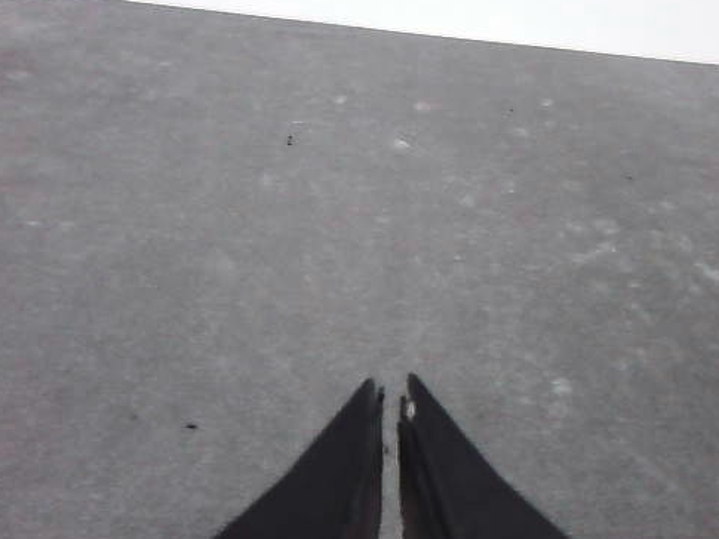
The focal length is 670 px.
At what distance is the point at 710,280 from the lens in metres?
0.369

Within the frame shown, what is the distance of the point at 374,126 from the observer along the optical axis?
49.8 cm

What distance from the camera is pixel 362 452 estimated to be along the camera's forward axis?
0.316 feet

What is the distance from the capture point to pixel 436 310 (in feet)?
1.076

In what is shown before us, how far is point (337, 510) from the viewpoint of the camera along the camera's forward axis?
82 mm

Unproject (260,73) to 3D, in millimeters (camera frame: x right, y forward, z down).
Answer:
(-83, 564, -165)

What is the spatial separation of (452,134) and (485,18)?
0.801 ft

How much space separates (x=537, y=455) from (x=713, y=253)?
209 millimetres

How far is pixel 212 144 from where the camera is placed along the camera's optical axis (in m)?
0.448

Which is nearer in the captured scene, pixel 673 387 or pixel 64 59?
pixel 673 387

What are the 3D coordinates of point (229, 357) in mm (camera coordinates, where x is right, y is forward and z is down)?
(-55, 290, 37)

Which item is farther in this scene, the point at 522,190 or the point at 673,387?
the point at 522,190

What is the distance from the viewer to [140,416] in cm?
26.1

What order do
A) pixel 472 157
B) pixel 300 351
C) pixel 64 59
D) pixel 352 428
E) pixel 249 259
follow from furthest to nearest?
pixel 64 59 → pixel 472 157 → pixel 249 259 → pixel 300 351 → pixel 352 428

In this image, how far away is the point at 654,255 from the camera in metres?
0.385

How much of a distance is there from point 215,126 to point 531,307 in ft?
0.853

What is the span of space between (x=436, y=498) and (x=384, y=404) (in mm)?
29

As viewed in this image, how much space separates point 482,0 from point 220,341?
20.15 inches

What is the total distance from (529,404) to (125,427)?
15.9 cm

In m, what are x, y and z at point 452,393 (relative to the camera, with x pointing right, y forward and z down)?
(0.039, 0.283, 0.052)

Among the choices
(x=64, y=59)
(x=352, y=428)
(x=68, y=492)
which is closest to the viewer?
(x=352, y=428)

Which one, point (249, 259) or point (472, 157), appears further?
point (472, 157)

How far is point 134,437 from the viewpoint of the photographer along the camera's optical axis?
254 millimetres
